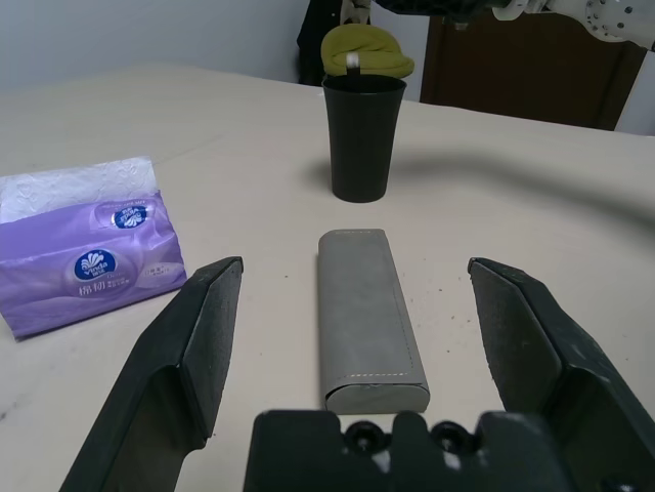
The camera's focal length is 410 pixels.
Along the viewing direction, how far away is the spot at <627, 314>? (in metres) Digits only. 0.288
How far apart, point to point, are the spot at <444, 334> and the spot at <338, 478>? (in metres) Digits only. 0.239
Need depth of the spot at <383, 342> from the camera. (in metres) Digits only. 0.236
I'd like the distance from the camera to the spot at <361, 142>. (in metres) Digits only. 0.390
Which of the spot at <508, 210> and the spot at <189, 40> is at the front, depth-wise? spot at <508, 210>
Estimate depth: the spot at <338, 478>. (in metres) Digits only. 0.051
